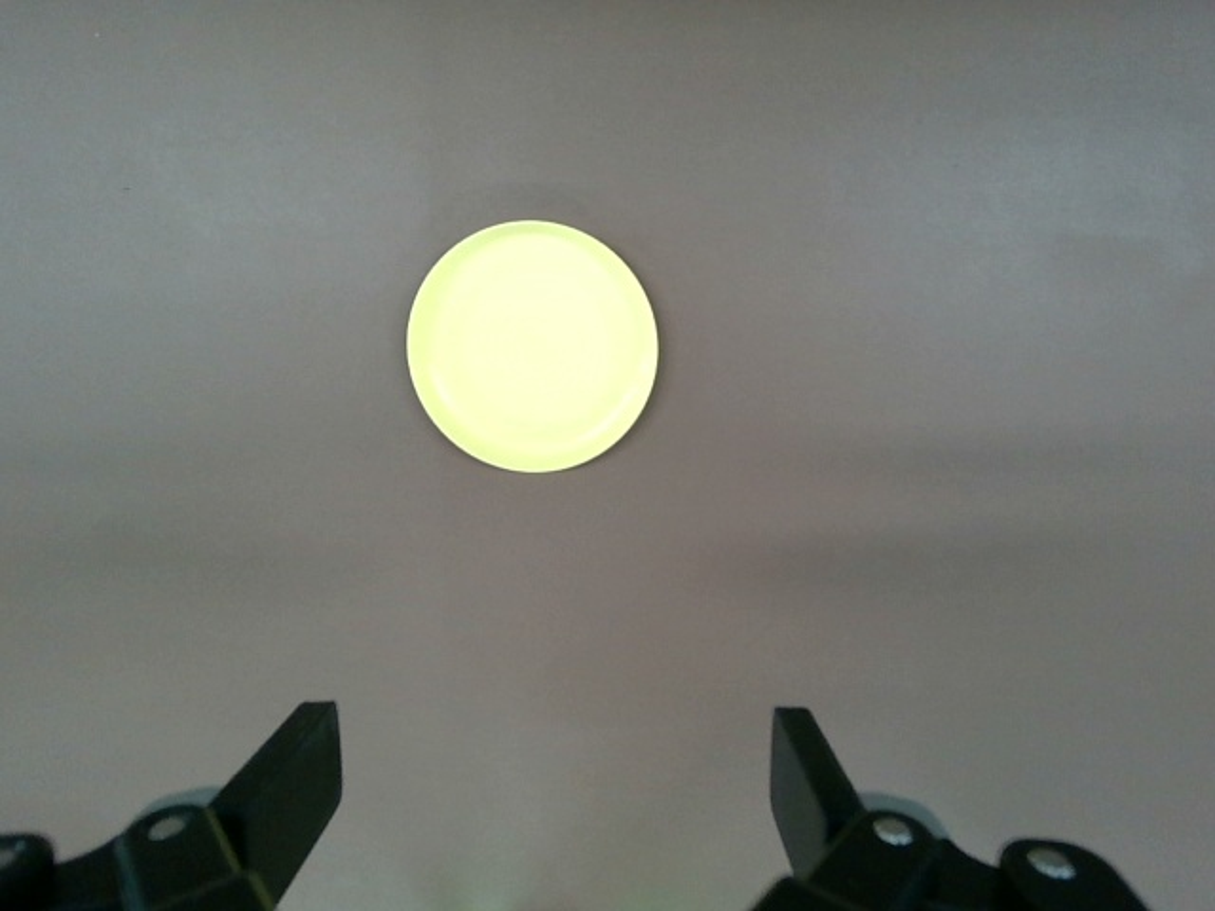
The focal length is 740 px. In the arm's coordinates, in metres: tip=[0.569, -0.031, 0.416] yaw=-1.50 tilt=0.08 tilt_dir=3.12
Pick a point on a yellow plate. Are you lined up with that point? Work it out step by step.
Yellow plate: pixel (534, 333)
Where the gripper would land: (596, 433)
Error right in the picture ≈ -0.046 m
Error up in the picture ≈ 0.076 m
Picture right, in the arm's axes = (cos(yaw), sin(yaw)) = (cos(-1.50), sin(-1.50)) = (0.071, -0.997)
Picture up, in the arm's axes = (-sin(yaw), cos(yaw)) = (0.997, 0.071)
Move = error right × picture right + error up × picture up = -0.046 × (0.071, -0.997) + 0.076 × (0.997, 0.071) = (0.073, 0.051) m
New position = tip + move = (0.569, -0.031) + (0.073, 0.051) = (0.642, 0.020) m
Length of the move = √(0.073² + 0.051²) = 0.089 m
Lined up (within 0.02 m)? 0.089 ≥ 0.02, so no
